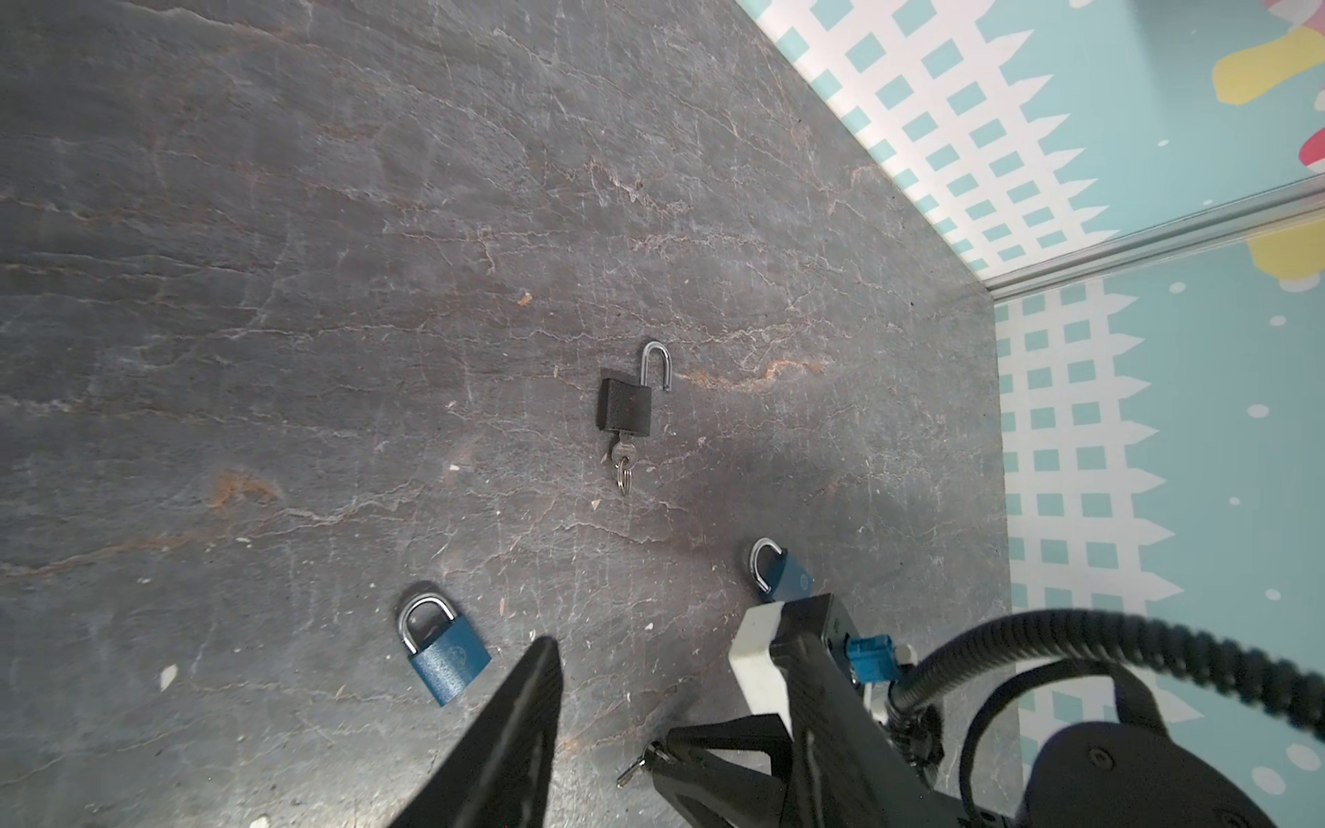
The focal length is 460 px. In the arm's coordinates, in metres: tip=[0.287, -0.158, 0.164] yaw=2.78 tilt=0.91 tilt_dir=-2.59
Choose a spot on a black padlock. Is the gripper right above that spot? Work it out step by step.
Black padlock: pixel (625, 408)
Going straight down, the gripper lands at: (454, 578)
Offset right in the image ~ 0.082 m
Offset up in the image ~ 0.082 m
Image right, in the arm's axes = (cos(yaw), sin(yaw)) = (cos(2.78), sin(2.78)) = (-0.935, 0.354)
Image up, in the arm's axes = (-sin(yaw), cos(yaw)) = (-0.354, -0.935)
Move = offset right * image right + offset up * image up = 0.082 * (-0.935, 0.354) + 0.082 * (-0.354, -0.935) = (-0.106, -0.048) m
Target = tip + move = (0.287, -0.158) + (-0.106, -0.048) = (0.181, -0.206) m
Distance to move = sqrt((-0.106)**2 + (-0.048)**2) = 0.116 m
Lined up (within 0.02 m)? 0.116 >= 0.02, so no
